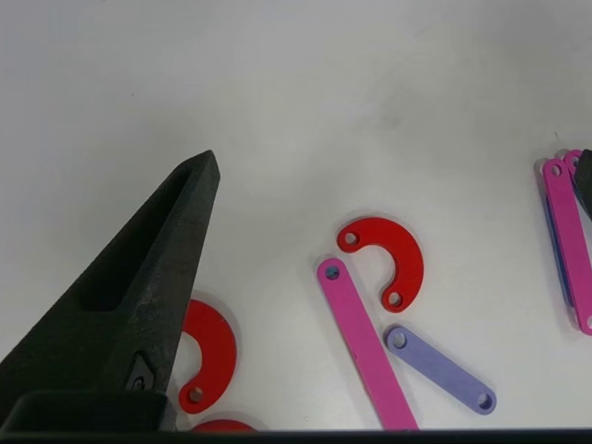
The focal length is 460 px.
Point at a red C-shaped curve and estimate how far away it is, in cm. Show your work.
Position in the image: (207, 327)
Endpoints: (205, 409), (211, 307)
Size in the image = sqrt((211 - 205)^2 + (409 - 307)^2) = 102 px
True size ≈ 6.0 cm
Depth = focal length * true size / size in the image = 460 * 6.0 / 102 = 27.1 cm
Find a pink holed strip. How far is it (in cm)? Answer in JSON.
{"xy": [362, 341], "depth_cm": 29.7}
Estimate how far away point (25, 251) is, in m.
0.28
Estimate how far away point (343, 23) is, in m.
0.35
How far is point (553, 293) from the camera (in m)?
0.34
